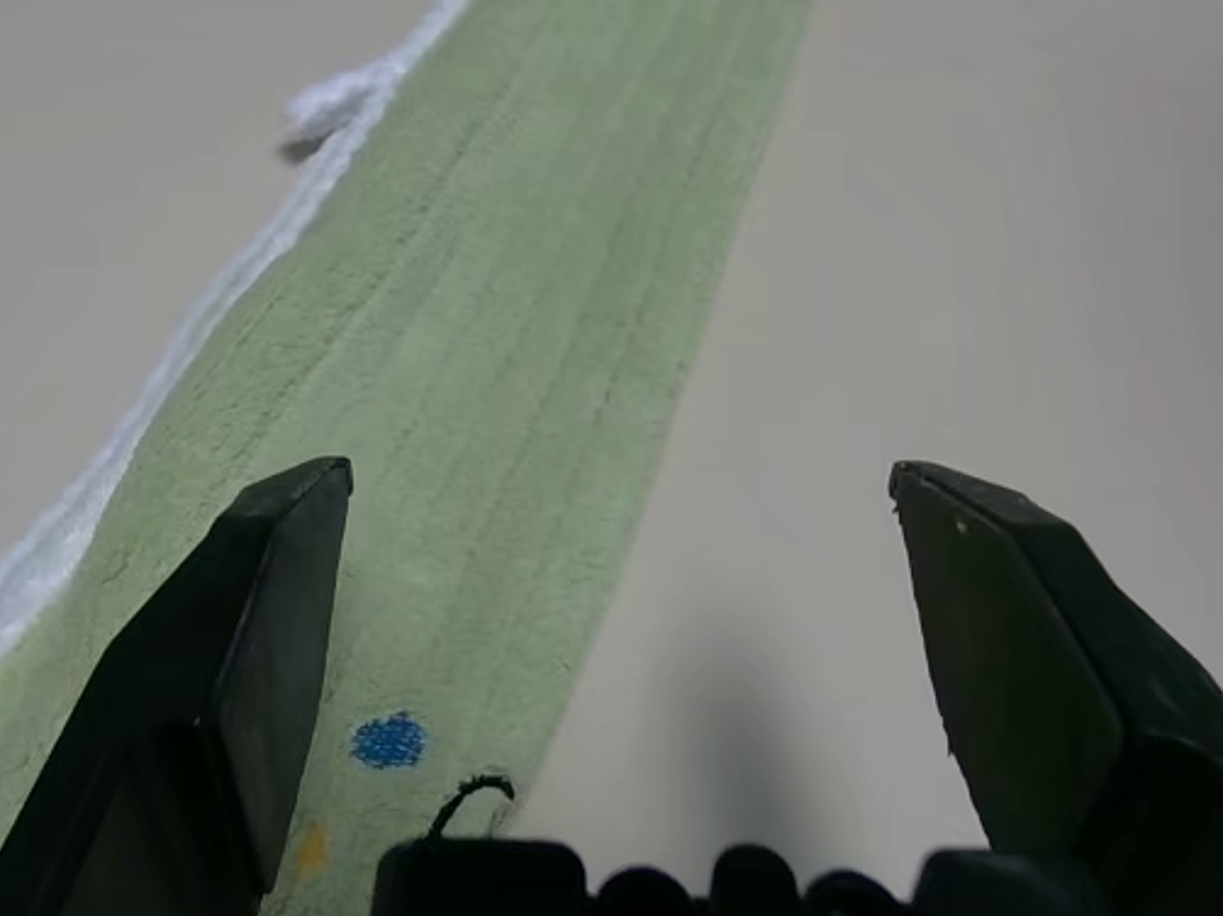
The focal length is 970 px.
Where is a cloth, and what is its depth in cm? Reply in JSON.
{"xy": [478, 325], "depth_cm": 22.3}
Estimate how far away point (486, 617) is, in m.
0.18
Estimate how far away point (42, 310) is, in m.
0.24
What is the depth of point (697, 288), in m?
0.24
